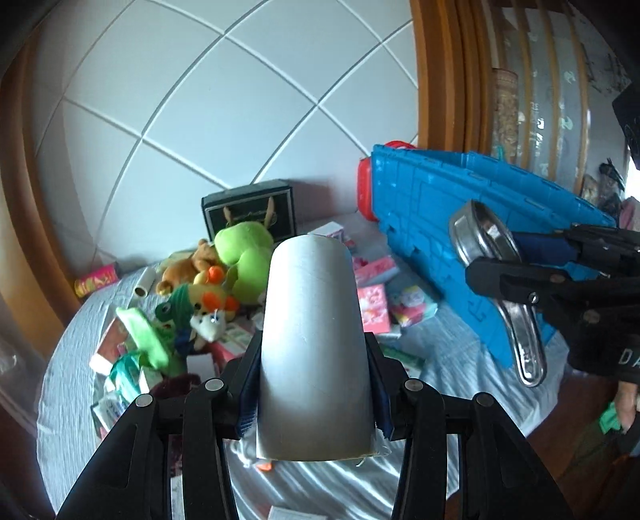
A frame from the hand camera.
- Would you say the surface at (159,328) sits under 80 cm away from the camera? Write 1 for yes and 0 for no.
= 1
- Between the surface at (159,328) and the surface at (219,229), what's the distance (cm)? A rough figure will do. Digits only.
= 38
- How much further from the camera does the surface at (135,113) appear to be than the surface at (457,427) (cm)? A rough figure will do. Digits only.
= 43
